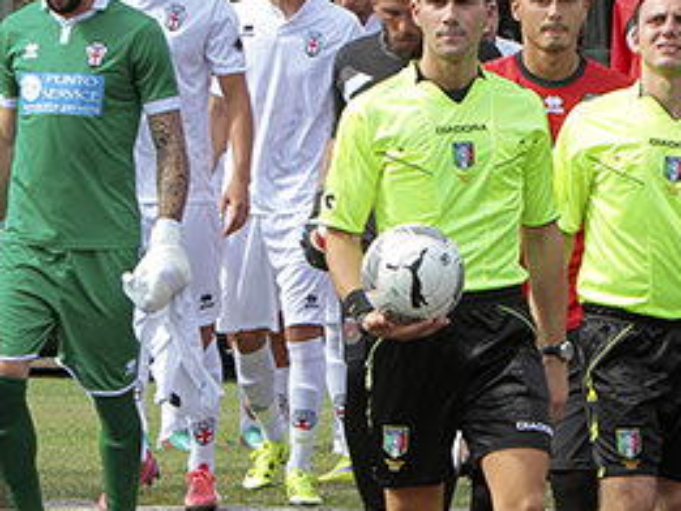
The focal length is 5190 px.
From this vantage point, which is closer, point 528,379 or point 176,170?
point 528,379

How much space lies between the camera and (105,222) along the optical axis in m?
19.0

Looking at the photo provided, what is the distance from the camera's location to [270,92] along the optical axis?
22441 millimetres

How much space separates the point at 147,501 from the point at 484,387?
269 inches

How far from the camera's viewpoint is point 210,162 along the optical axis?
21.4 metres

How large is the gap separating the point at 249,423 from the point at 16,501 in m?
6.32

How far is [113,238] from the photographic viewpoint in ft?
62.6

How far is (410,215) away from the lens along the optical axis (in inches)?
586

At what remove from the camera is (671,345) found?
15852 millimetres

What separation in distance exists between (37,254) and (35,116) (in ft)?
1.73

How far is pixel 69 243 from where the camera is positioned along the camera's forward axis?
18.9 metres

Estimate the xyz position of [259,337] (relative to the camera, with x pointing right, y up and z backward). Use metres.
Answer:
(-0.36, -0.36, -22.89)

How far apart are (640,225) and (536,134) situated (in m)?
0.97

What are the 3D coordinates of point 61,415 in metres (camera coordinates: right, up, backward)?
(-1.79, -1.03, -33.35)

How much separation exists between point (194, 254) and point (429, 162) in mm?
6720

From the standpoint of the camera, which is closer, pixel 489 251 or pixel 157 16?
pixel 489 251

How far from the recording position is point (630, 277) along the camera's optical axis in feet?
52.2

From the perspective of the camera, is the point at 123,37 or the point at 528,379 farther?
the point at 123,37

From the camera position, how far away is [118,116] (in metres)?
19.1

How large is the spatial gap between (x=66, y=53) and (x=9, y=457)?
1.49 metres

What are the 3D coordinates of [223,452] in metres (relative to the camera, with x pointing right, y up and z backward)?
(-0.60, -1.01, -26.73)
